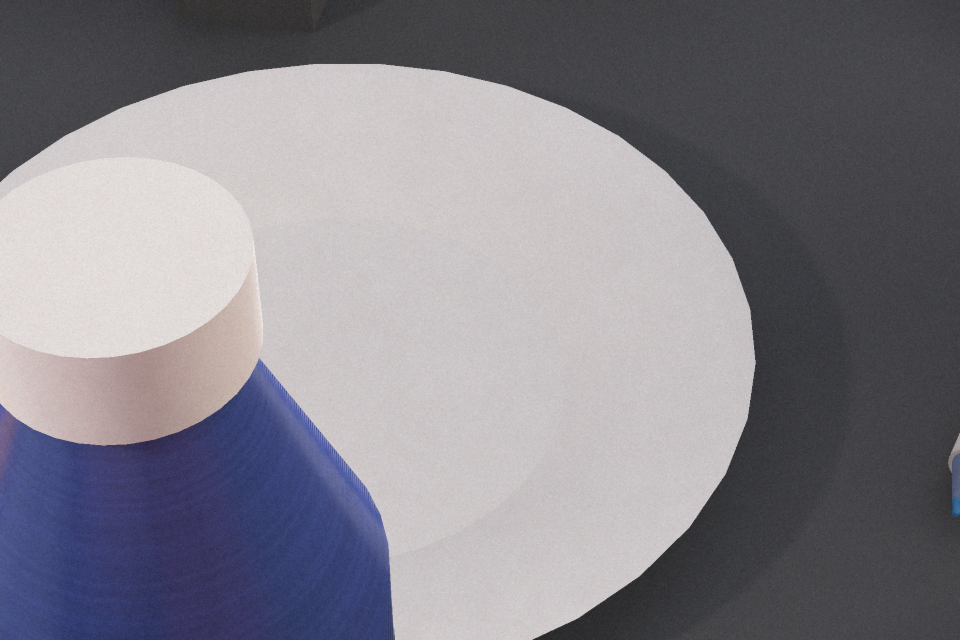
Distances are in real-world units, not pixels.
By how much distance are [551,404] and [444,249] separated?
1.94 inches

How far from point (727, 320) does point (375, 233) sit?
8.1cm

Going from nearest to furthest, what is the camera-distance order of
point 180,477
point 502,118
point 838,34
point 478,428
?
point 180,477
point 478,428
point 502,118
point 838,34

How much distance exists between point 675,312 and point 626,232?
25 millimetres

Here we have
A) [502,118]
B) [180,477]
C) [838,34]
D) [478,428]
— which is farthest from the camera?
[838,34]

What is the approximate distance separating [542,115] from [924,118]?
90 mm

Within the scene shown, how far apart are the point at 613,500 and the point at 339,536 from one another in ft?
0.541

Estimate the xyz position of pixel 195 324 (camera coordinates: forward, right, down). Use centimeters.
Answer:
(23.0, -2.9, 0.0)

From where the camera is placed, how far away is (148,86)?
52.7cm

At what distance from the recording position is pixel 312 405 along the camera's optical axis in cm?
45.2

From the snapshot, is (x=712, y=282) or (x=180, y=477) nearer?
(x=180, y=477)

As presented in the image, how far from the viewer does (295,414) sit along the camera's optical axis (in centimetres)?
26.1

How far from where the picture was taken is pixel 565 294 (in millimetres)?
469

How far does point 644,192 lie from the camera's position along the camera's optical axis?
0.477 metres

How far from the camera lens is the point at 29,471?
9.67 inches

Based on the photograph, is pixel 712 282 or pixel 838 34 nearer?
pixel 712 282

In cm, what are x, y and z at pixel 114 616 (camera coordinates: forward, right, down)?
(24.9, -4.0, 3.2)

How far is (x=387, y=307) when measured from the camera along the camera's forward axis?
470 mm

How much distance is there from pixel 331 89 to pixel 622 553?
0.468ft

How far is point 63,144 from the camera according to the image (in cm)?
48.8

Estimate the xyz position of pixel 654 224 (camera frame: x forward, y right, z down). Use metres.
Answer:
(0.472, 0.036, -0.020)

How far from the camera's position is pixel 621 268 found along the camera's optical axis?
46.7 centimetres

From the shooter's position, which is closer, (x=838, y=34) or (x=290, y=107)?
(x=290, y=107)
